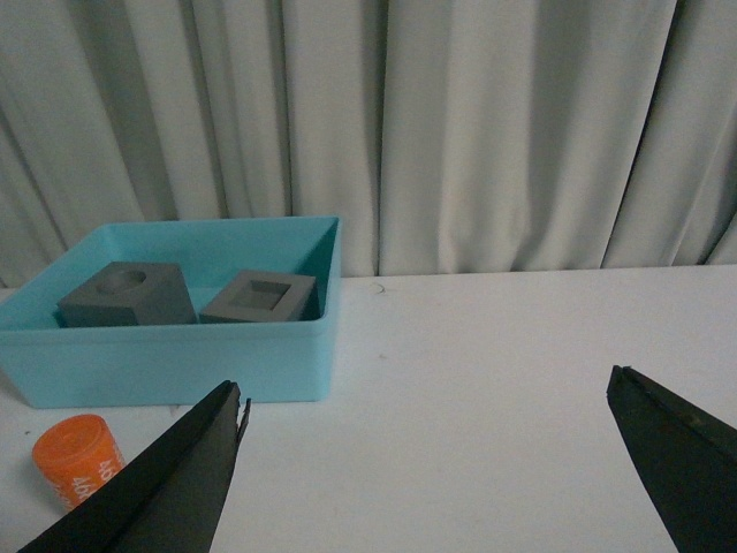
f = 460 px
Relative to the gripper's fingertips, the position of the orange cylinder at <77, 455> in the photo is lower.
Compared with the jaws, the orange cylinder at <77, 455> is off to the left.
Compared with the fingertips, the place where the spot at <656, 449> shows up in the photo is lower.
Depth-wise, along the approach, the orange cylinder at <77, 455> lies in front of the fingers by 13.0 centimeters.
